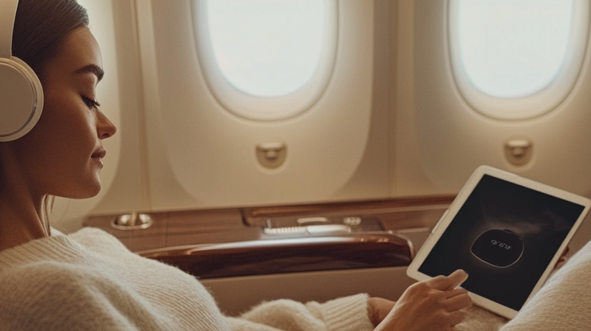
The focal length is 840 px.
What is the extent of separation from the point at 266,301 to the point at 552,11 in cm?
154

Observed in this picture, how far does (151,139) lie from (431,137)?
35.6 inches

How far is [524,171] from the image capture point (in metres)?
2.89

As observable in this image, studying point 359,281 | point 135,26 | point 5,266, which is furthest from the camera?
point 135,26

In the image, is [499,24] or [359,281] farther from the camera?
[499,24]

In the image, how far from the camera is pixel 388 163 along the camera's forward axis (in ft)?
9.35

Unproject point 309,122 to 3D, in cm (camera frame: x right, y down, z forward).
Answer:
(5, -14, 278)

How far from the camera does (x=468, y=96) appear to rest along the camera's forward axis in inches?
111

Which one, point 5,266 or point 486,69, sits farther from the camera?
point 486,69

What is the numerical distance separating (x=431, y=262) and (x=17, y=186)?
2.81 feet

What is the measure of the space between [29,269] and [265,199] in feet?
6.09

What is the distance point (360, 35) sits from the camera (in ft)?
8.82

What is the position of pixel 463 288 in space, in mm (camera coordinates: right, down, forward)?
(330, 241, 1625)

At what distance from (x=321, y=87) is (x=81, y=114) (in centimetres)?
163

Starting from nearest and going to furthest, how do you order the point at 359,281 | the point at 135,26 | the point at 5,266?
the point at 5,266, the point at 359,281, the point at 135,26

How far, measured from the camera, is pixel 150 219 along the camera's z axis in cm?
267

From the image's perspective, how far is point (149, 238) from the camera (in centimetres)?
251

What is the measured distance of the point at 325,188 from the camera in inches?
112

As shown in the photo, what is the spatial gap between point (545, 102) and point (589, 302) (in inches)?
68.2

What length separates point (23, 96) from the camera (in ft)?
3.58

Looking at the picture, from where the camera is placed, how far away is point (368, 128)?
276 centimetres

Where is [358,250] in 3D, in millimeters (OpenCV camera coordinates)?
(150, 201, 1997)

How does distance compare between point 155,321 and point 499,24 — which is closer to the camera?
point 155,321
